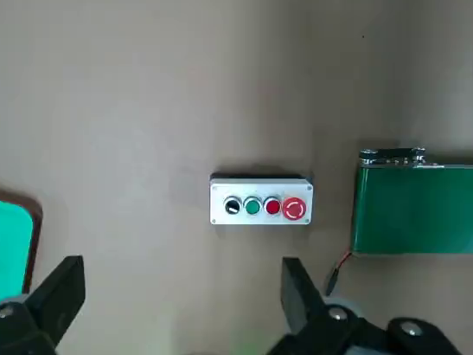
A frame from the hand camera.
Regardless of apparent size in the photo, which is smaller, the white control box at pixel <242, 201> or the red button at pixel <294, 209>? red button
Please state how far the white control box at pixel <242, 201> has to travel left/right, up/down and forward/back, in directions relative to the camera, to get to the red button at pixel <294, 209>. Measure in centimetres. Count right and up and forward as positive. [8.3, -1.1, -1.3]
